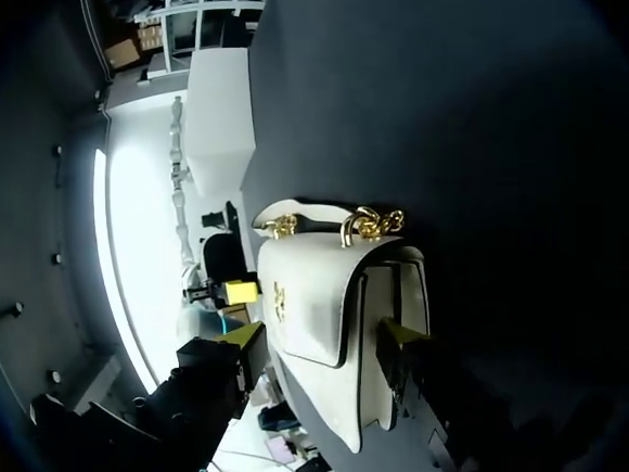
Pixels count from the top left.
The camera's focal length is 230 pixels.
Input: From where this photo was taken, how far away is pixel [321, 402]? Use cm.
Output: 13.2 centimeters.
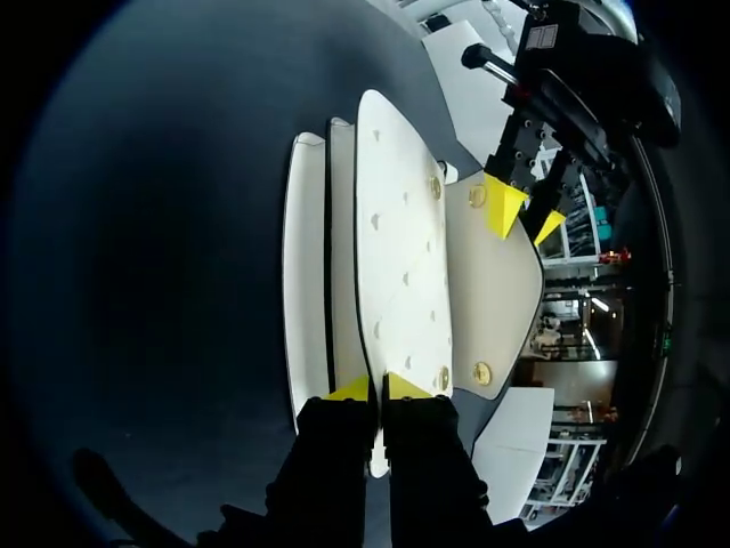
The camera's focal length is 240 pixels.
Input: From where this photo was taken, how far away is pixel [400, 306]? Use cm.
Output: 12.3 centimeters.
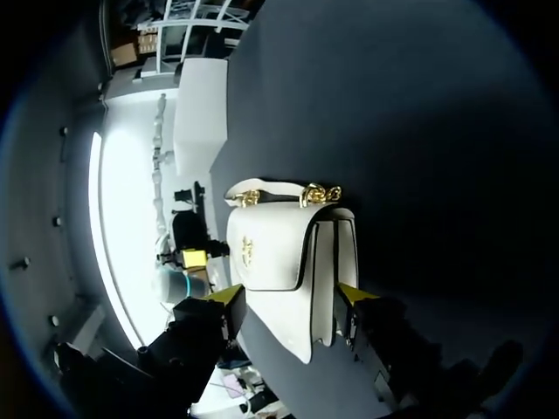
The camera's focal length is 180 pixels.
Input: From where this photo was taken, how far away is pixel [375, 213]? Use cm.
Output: 12.5 centimeters.
